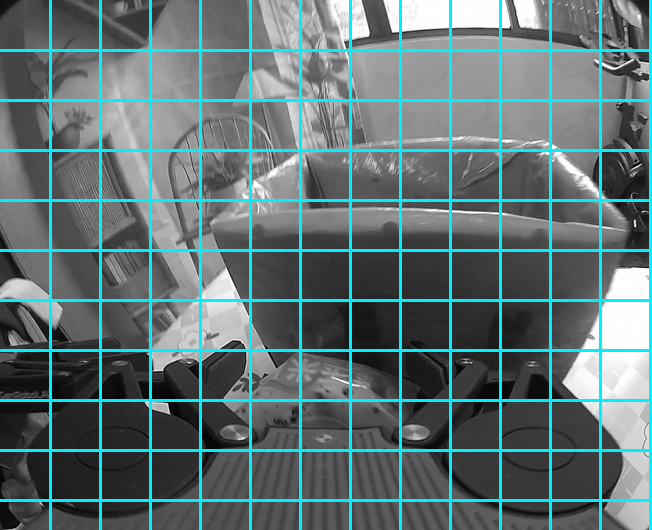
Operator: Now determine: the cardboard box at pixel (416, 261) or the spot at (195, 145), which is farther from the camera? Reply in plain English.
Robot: Measured from the camera, the farther of the cardboard box at pixel (416, 261) and the spot at (195, 145) is the spot at (195, 145).
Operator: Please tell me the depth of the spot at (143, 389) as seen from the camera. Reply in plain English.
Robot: The spot at (143, 389) appears at a camera distance of 0.08 m.
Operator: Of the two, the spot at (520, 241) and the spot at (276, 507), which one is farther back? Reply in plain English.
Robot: From the camera's viewpoint, the farther of the spot at (520, 241) and the spot at (276, 507) is the spot at (520, 241).
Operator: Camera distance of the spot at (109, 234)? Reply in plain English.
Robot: From the lens, the spot at (109, 234) is about 0.84 m away.
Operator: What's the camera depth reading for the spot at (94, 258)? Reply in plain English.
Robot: From the look of it, the spot at (94, 258) is 0.82 m from the camera.
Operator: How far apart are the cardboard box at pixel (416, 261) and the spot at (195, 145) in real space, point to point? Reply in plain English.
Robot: Straight-line distance, the cardboard box at pixel (416, 261) to the spot at (195, 145): 1.05 m.
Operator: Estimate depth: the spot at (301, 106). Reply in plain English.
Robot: The spot at (301, 106) has a depth from the camera of 1.20 m.
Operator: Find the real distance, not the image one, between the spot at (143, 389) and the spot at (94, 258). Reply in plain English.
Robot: From the spot at (143, 389) to the spot at (94, 258) it is 1.05 m.
